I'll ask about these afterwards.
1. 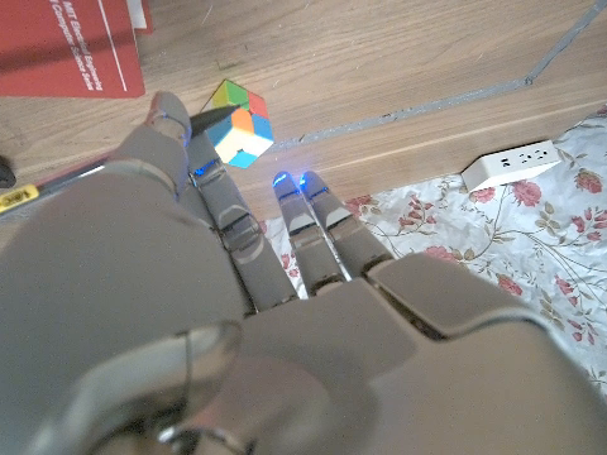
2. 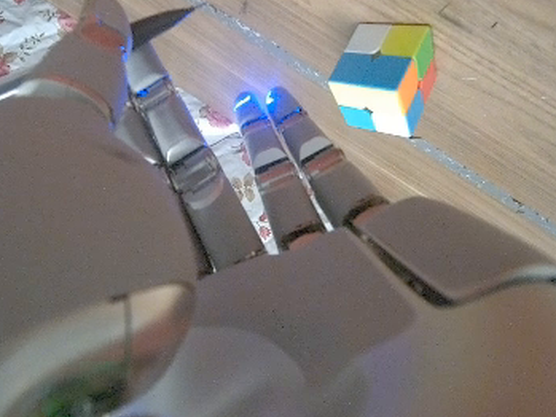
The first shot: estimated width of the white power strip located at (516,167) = 0.059 m.
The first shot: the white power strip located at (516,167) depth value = 0.530 m.
